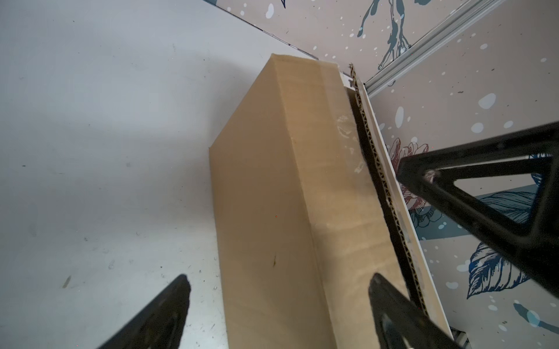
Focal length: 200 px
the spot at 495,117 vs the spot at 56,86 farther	spot at 495,117
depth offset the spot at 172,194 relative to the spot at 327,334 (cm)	12.5
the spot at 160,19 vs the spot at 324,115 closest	spot at 324,115
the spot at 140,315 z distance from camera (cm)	6.8
